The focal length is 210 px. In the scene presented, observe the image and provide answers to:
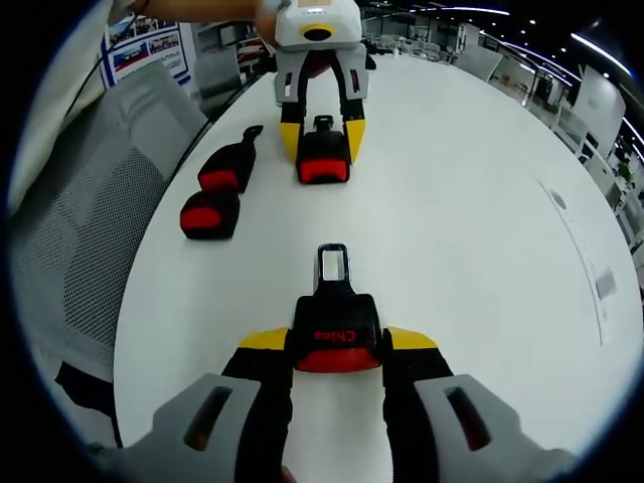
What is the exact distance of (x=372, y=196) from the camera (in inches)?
8.12

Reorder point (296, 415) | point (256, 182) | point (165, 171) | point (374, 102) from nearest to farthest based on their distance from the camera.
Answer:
point (296, 415)
point (256, 182)
point (165, 171)
point (374, 102)

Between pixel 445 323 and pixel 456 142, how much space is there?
295 millimetres

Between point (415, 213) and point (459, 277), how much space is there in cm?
7.4

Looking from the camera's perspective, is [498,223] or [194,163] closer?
[498,223]

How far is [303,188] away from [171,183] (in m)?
0.201

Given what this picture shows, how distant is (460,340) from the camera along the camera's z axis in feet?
0.408

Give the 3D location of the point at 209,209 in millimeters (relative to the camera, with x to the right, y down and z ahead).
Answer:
(-98, -24, 155)

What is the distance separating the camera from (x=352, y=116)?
194 mm

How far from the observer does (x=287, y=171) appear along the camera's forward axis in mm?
231

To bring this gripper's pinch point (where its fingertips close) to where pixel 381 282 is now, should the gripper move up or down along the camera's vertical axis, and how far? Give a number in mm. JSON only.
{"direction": "up", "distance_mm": 29}

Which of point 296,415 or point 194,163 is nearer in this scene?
point 296,415

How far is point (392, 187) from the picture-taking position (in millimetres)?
214

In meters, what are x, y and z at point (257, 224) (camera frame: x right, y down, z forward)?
(-0.066, -0.013, 0.188)

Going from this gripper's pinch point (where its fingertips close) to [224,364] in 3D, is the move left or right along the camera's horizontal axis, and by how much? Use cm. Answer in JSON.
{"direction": "left", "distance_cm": 7.8}

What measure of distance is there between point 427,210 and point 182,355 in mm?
255

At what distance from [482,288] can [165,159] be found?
0.450 m

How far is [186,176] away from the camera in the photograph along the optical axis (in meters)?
0.241

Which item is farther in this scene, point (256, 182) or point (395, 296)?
point (256, 182)

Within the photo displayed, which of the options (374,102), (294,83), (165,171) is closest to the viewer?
(294,83)

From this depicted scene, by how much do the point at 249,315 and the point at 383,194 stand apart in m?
0.166

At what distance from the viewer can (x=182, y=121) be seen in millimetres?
276

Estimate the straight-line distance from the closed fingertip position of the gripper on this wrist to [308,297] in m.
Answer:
0.031

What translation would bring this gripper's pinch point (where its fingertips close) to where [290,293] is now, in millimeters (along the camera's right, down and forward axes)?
(-32, -22, 26)

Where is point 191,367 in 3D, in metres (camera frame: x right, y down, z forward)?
(-0.103, 0.097, 0.113)

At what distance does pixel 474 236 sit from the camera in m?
0.177

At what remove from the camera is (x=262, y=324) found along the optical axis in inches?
5.40
